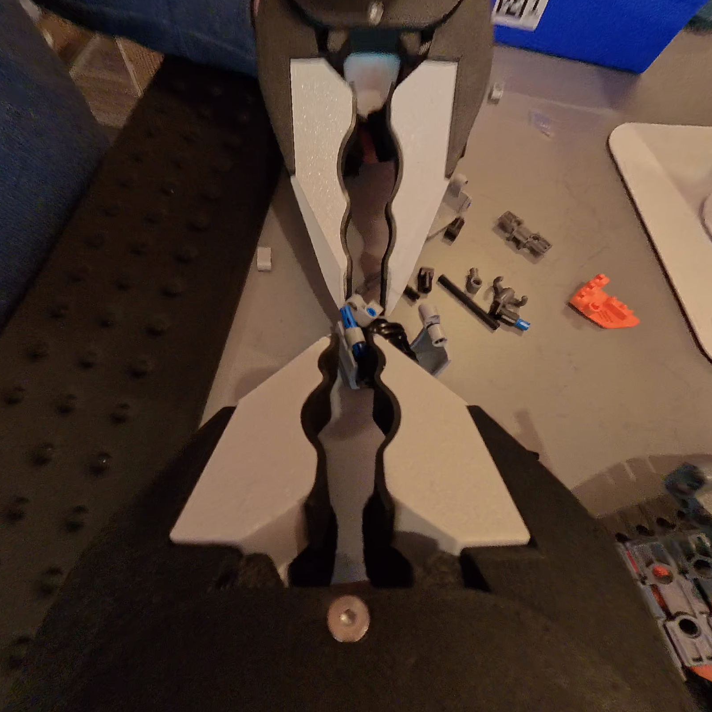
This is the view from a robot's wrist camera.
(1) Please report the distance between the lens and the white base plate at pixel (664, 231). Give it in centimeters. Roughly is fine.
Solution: 26
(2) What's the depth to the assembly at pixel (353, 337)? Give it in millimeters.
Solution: 155
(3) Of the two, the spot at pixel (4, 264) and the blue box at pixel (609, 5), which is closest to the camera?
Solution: spot at pixel (4, 264)
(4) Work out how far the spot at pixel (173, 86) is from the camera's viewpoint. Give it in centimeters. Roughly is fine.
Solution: 24
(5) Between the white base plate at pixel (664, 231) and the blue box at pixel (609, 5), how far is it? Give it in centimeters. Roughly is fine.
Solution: 20
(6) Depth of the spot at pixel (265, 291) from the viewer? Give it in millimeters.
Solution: 211
